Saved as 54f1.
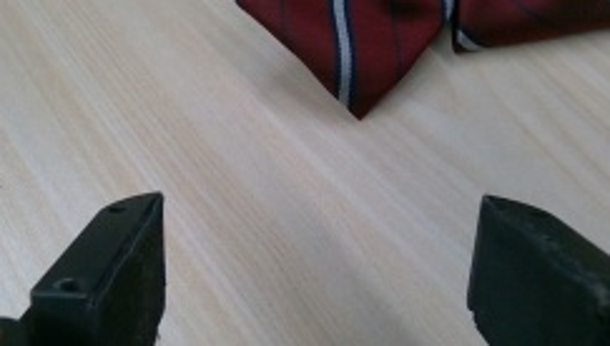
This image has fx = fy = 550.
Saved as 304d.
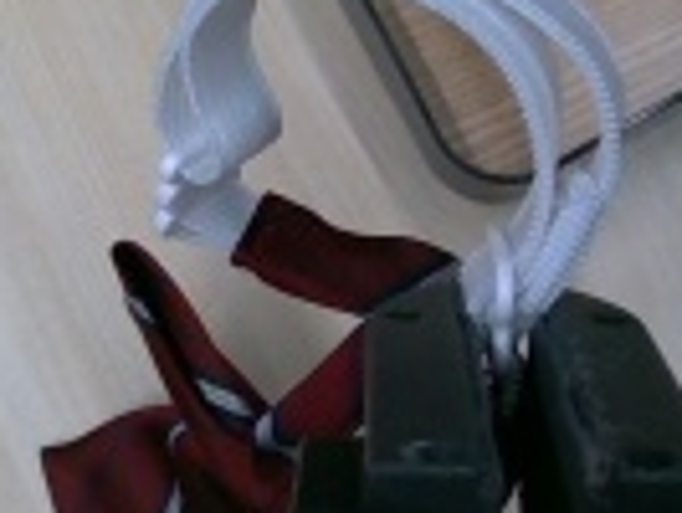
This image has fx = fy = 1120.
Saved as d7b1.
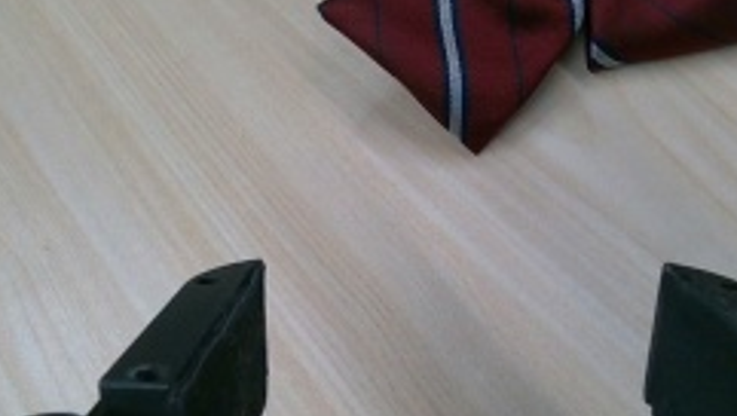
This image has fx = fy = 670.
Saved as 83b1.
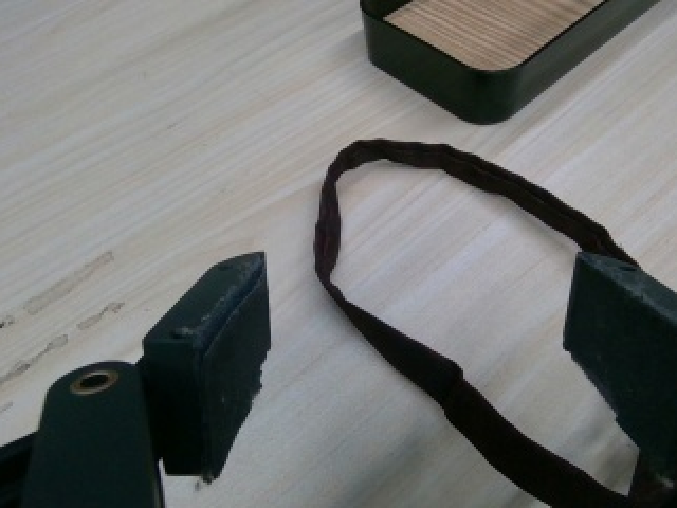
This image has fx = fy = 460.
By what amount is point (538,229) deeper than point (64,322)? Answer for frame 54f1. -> 22 mm
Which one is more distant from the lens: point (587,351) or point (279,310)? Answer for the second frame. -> Point (279,310)
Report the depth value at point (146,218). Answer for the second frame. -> 280 mm
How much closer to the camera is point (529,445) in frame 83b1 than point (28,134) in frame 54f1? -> 60 mm
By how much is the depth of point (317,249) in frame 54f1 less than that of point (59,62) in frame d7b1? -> 56 mm
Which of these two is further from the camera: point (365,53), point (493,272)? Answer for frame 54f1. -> Point (365,53)
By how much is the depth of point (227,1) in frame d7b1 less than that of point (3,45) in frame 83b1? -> 79 mm
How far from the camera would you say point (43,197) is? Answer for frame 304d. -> 281 mm
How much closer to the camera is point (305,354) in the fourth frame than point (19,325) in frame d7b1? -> 27 mm
